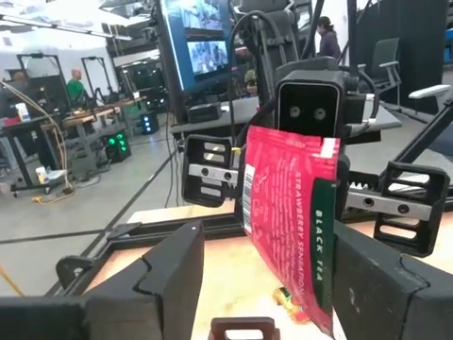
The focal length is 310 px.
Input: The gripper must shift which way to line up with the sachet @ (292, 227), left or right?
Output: Right, as far as I can tell.
